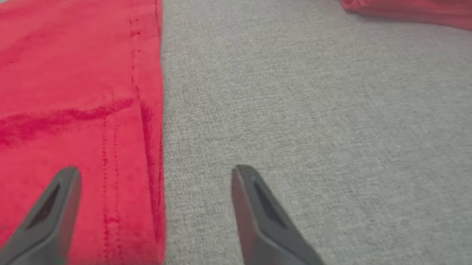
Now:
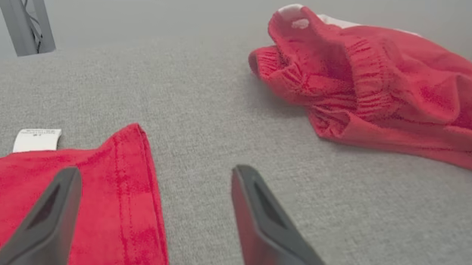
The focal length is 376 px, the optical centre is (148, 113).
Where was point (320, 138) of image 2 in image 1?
[347, 11]
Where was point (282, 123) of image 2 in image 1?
[310, 0]
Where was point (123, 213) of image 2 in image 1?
[156, 66]
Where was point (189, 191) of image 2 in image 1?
[216, 52]
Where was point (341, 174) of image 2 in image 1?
[364, 38]
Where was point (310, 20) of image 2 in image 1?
out of view
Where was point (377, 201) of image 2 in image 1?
[398, 58]
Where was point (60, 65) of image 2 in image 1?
out of view
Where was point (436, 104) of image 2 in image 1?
out of view
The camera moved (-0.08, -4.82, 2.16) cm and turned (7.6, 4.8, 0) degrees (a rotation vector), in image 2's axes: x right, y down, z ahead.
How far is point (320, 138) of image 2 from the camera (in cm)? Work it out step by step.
Same point in image 1: (347, 11)
Lens distortion: small
Without the rotation = (347, 11) rotated by (-7.6, -4.8, 0) degrees = (304, 66)
Shift in y = 66 − 138 = -72 px
Pixels from centre = 66 − 113 = -47 px
Depth = (focal length × move down − pixels from centre × move ahead) / shift = (376 × (-4.82) − (-47) × 2.16) / (-72) = (-1812.32 − (-101.52)) / (-72) = -1710.8 / (-72) = 23.8 cm
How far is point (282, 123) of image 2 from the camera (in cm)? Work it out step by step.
Same point in image 1: (310, 0)
Lens distortion: small
Without the rotation = (310, 0) rotated by (-7.6, -4.8, 0) degrees = (270, 55)
Shift in y = 55 − 123 = -68 px
Pixels from centre = 55 − 113 = -58 px
Depth = (focal length × move down − pixels from centre × move ahead) / shift = (376 × (-4.82) − (-58) × 2.16) / (-68) = (-1812.32 − (-125.28)) / (-68) = -1687.04 / (-68) = 24.8 cm
